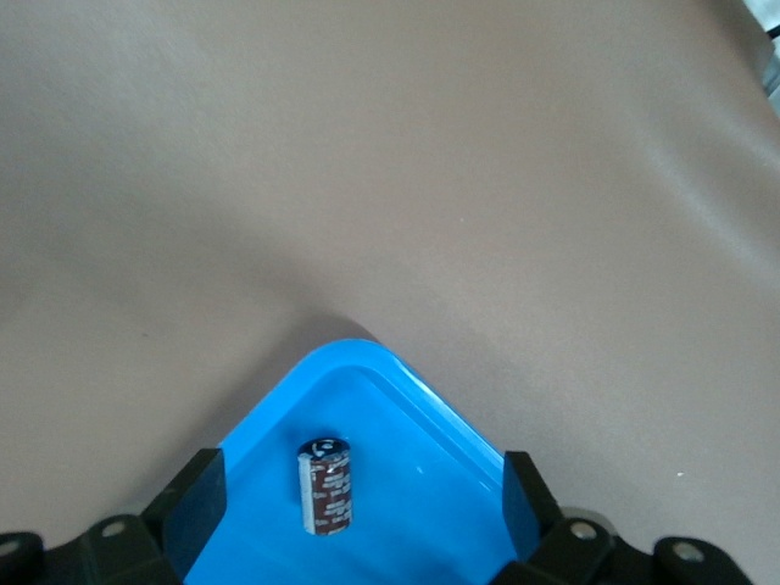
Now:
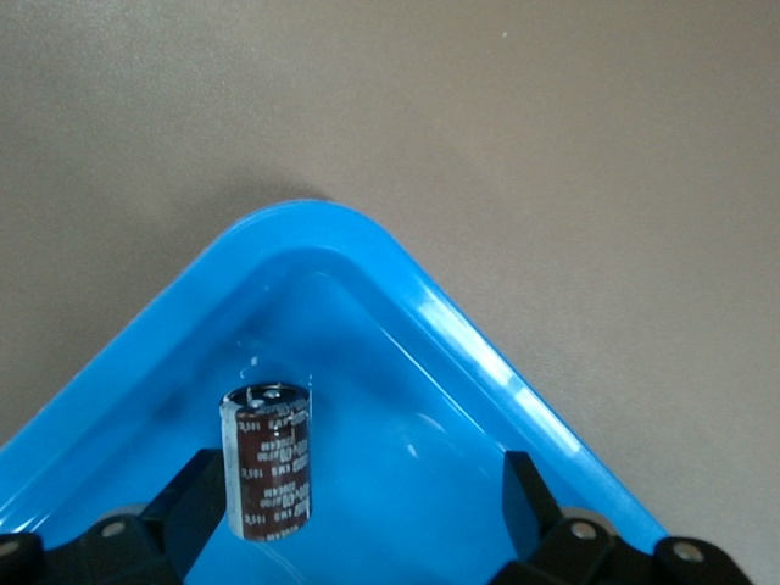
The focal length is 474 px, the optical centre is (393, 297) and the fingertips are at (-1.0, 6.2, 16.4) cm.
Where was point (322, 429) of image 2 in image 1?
[359, 467]
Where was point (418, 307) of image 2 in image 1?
[417, 397]
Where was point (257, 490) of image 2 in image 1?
[323, 505]
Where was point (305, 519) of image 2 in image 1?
[349, 522]
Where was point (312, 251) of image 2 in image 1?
[352, 367]
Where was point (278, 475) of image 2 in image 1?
[334, 496]
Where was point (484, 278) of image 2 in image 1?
[458, 370]
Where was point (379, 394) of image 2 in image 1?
[396, 444]
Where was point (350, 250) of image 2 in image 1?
[374, 366]
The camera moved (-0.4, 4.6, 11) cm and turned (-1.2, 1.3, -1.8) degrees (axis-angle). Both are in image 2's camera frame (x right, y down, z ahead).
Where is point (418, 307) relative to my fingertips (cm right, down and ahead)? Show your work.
Match in image 1: (417, 397)
Lens distortion: small
Corrected for the turn = (417, 397) rotated by (1.2, -1.3, 1.8) degrees = (403, 387)
Shift in y = 387 - 307 = 80 px
Pixels from centre = 387 - 297 = 90 px
Depth = (focal length * move down - pixels from centre * move ahead) / shift = (474 * 4.6 - 90 * 11) / 80 = (2180.4 - 990) / 80 = 1190.4 / 80 = 14.9 cm
Right of the camera = (x - centre x) * depth / focal length = (418 - 393) * 14.9 / 474 = 0.8 cm
Down from the camera = (y - centre y) * depth / focal length = (307 - 297) * 14.9 / 474 = 0.3 cm
Offset = (right, down, depth) - fingertips = (0.8, 0.3, 14.9) - (-1.0, 6.2, 16.4) = (1.8, -5.9, -1.5) cm
Between the fingers? no
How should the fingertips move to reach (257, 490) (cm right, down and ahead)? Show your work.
Match in image 1: (323, 505)
Lens distortion: small
Corrected for the turn = (323, 505) rotated by (1.2, -1.3, 1.8) degrees = (306, 492)
Shift in x = 306 - 257 = 49 px
Pixels from centre = 306 - 393 = -87 px
Depth = (focal length * move right - pixels from centre * move ahead) / shift = (474 * (-0.4) - (-87) * 11) / 49 = (-189.6 - (-957)) / 49 = 767.4 / 49 = 15.7 cm
Right of the camera = (x - centre x) * depth / focal length = (257 - 393) * 15.7 / 474 = -4.5 cm
Down from the camera = (y - centre y) * depth / focal length = (490 - 297) * 15.7 / 474 = 6.4 cm
Offset = (right, down, depth) - fingertips = (-4.5, 6.4, 15.7) - (-1.0, 6.2, 16.4) = (-3.5, 0.2, -0.7) cm
Between the fingers? maybe
